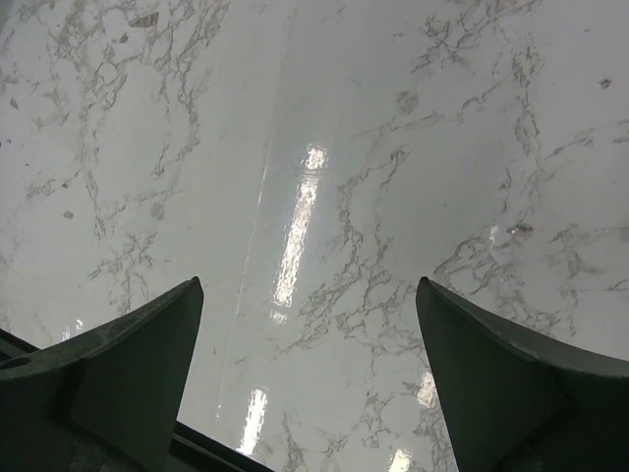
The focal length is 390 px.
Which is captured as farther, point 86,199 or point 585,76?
point 86,199

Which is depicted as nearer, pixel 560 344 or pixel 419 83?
pixel 560 344

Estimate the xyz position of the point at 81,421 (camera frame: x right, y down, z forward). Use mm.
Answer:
(-44, 35, 73)

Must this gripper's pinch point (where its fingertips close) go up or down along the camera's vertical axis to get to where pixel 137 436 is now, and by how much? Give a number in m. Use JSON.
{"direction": "down", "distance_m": 0.029}

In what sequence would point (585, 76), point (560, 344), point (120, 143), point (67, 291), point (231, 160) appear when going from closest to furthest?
point (560, 344) → point (585, 76) → point (231, 160) → point (120, 143) → point (67, 291)

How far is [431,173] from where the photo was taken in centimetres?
22.3

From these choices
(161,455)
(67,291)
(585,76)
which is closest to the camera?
(161,455)

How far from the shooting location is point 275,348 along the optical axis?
0.275 metres

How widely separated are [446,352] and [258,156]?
181mm

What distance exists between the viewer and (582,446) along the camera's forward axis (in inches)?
2.42

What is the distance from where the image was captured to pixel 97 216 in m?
0.310

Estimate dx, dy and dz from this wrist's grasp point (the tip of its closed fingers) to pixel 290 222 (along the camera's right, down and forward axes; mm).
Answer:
(-13, -30, 107)

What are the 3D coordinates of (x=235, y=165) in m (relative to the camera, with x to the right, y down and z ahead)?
(-0.053, -0.049, 0.262)

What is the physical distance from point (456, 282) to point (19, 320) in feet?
1.289

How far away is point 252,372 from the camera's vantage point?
0.935 ft

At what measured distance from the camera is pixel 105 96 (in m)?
0.289

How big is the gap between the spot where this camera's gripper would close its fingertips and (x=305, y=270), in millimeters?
109

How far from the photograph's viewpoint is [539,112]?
200 millimetres

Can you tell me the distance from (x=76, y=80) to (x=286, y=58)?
17.6 cm

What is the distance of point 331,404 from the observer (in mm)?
268

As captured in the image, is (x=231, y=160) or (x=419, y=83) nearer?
(x=419, y=83)

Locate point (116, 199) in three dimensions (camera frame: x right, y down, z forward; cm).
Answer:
(-15.5, -3.0, 30.1)

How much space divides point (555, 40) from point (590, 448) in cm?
20.4

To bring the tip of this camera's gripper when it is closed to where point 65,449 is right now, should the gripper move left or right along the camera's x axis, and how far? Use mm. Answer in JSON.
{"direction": "left", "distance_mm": 43}

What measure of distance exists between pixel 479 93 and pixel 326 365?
0.634 ft

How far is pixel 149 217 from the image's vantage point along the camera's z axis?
0.293m

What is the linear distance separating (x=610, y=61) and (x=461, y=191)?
9.2 cm
